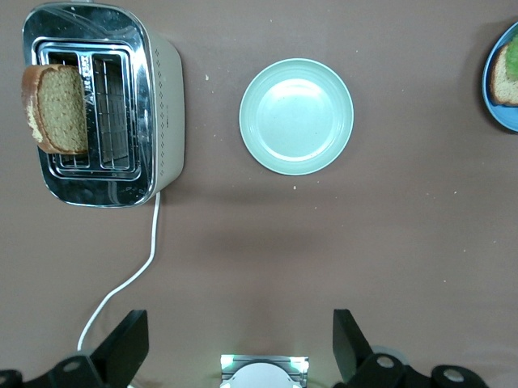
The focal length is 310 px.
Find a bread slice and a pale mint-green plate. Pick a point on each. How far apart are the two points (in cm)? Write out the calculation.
Bread slice: pixel (53, 89), depth: about 35.8 cm
Pale mint-green plate: pixel (295, 112), depth: about 56.0 cm
Gap across the image: about 30.2 cm
Depth gap = 56.0 - 35.8 = 20.2 cm
Straight-line distance = sqrt(gap across the image^2 + depth gap^2) = sqrt(30.2^2 + 20.2^2) = 36.3 cm
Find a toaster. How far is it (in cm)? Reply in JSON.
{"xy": [128, 66], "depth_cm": 37.5}
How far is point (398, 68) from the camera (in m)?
0.55
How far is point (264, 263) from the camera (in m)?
0.64
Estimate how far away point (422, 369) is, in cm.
71.5
